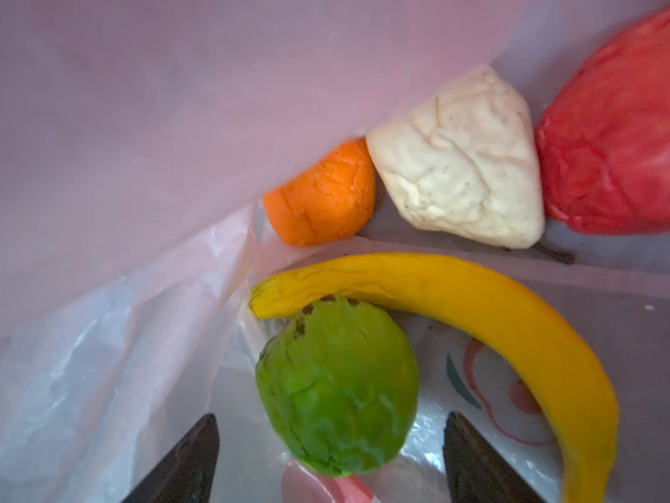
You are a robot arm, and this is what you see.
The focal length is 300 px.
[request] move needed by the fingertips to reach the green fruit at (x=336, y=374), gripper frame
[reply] Right by 0.5 cm, up by 0.5 cm, forward by 1.8 cm
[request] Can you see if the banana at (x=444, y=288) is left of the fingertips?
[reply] Nope
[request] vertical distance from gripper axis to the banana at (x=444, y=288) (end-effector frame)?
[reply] Up by 1.7 cm
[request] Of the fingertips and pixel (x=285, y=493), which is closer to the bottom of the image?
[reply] Pixel (x=285, y=493)
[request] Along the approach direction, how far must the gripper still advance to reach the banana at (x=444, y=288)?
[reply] Approximately 5.2 cm
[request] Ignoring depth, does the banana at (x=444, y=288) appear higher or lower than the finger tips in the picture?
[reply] Higher
